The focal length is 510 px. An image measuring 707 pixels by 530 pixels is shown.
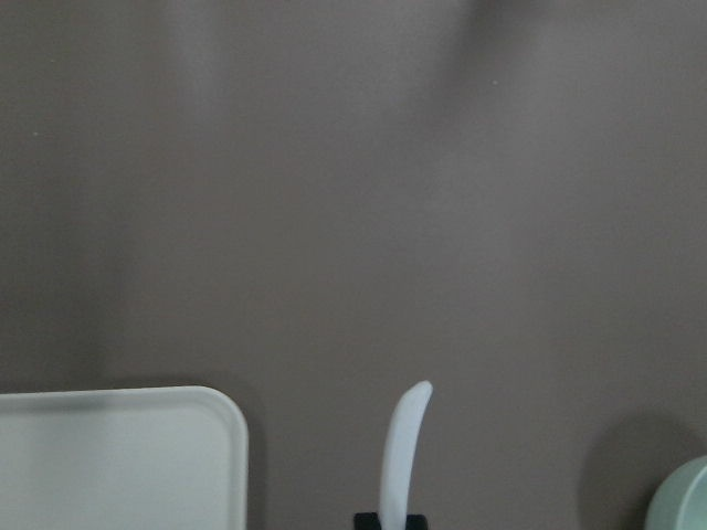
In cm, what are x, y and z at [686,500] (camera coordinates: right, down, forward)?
(21.8, 15.3, 33.4)

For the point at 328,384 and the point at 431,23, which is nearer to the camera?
the point at 328,384

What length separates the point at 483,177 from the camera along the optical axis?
1.367 ft

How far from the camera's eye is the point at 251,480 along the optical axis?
322 mm

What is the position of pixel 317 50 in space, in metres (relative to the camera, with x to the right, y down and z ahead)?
(-0.029, -0.174, 0.410)

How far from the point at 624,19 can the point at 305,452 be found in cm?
49.5

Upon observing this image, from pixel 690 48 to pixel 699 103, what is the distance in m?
0.063

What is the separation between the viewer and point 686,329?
42.8 centimetres

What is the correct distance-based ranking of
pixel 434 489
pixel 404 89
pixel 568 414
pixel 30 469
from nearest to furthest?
pixel 30 469 < pixel 434 489 < pixel 568 414 < pixel 404 89

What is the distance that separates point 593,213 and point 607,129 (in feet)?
0.280

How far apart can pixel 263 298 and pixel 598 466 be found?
275 millimetres

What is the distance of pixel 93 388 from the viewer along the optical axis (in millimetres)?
314

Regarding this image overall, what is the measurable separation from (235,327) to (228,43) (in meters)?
0.218

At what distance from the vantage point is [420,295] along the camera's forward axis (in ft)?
1.244

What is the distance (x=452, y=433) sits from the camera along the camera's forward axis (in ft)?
1.180

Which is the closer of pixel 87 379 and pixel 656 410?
pixel 87 379

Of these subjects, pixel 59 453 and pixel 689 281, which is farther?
pixel 689 281

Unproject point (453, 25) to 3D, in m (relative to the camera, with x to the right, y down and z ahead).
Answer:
(0.087, -0.211, 0.447)

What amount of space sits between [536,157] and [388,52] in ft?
0.498

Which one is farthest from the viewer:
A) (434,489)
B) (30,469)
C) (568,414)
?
(568,414)

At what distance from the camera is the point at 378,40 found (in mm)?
425

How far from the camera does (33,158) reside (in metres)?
0.339

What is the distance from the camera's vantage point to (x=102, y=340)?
1.056 ft
